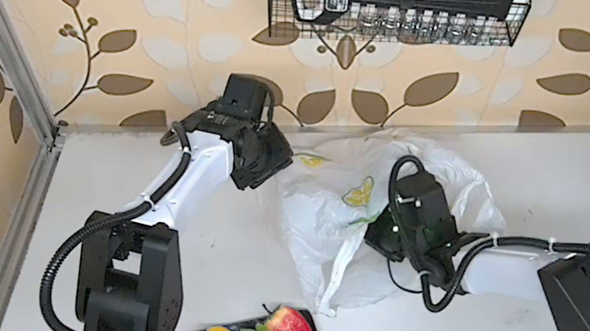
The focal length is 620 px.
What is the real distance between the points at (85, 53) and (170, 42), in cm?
16.5
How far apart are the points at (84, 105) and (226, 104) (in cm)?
51.8
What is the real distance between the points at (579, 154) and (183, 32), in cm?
78.4
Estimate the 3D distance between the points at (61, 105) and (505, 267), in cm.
93.5
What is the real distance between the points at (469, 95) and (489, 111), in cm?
6.0
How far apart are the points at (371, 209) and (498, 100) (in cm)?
47.5
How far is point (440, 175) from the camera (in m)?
0.943
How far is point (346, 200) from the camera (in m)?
0.925
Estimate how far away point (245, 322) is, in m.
0.960
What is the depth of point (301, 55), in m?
1.136
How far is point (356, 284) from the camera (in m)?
0.928
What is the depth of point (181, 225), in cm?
66.0
